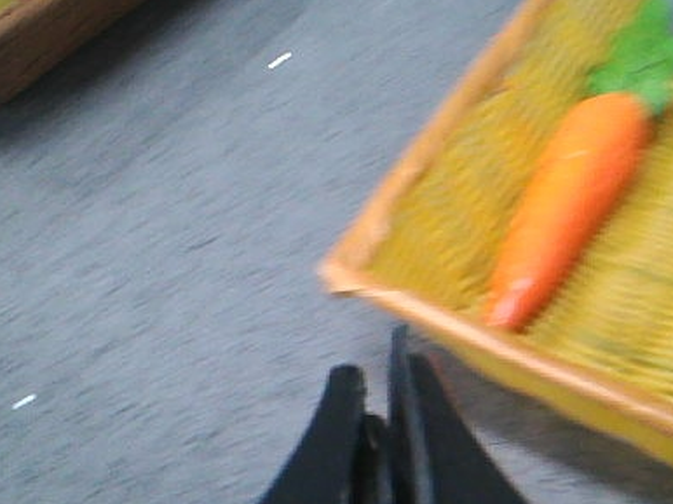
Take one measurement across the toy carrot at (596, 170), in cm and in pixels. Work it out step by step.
Actual size: about 3.9 cm
Edge pixels: (550, 142), (626, 188)
Size in pixels = sqrt((626 - 550)^2 + (188 - 142)^2) = 89 px
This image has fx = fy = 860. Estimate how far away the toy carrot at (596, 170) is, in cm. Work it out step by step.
Distance from the camera = focal length * actual size / size in pixels = 860 * 3.9 / 89 = 37.7 cm
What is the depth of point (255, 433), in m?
0.33
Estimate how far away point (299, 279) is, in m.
0.38
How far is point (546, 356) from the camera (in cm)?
26.7
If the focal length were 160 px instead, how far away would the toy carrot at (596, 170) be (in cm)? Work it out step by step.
Distance from the camera = focal length * actual size / size in pixels = 160 * 3.9 / 89 = 7.0 cm
